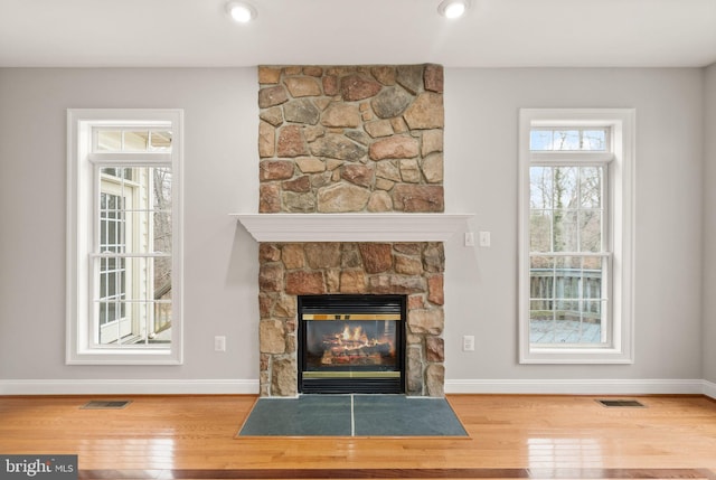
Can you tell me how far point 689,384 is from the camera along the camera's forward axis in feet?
10.5

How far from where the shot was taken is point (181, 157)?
10.4 feet

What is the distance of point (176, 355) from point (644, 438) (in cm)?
333

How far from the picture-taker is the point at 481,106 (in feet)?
10.5

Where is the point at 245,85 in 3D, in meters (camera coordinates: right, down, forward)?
(-0.89, -1.23, 3.17)

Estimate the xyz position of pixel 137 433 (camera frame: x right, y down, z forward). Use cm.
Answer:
(-141, 124, 256)

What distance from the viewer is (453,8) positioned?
2.38 metres

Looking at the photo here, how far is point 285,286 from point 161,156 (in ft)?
4.82

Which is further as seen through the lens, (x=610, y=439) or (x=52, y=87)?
(x=52, y=87)

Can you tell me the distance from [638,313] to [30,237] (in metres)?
4.89

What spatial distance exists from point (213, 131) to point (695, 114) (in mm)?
3852

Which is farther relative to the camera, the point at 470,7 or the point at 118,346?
the point at 118,346

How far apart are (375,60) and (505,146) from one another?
48.0 inches

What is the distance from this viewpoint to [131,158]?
10.7 ft

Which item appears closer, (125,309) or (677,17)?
(677,17)

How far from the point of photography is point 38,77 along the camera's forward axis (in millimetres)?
3170

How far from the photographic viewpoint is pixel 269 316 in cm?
315

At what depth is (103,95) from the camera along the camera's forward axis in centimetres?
319

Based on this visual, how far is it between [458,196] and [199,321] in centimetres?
229

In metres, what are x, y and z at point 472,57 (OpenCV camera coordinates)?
(0.87, -1.38, 3.03)

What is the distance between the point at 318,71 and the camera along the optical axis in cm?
315
